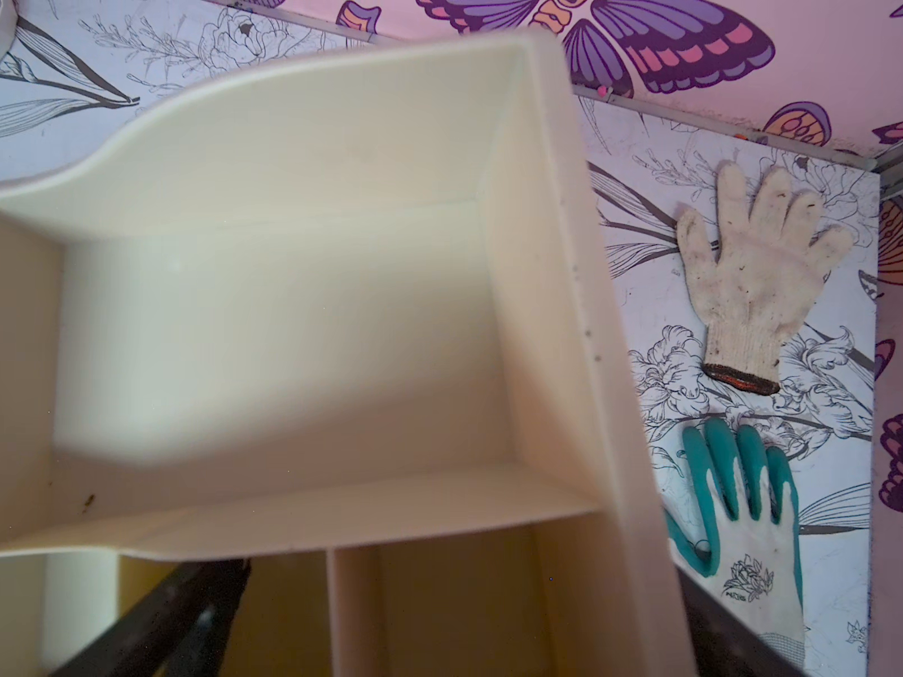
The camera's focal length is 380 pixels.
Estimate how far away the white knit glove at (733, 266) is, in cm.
34.7
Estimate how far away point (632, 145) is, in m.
0.400
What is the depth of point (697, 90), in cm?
40.5
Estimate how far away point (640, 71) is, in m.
0.404
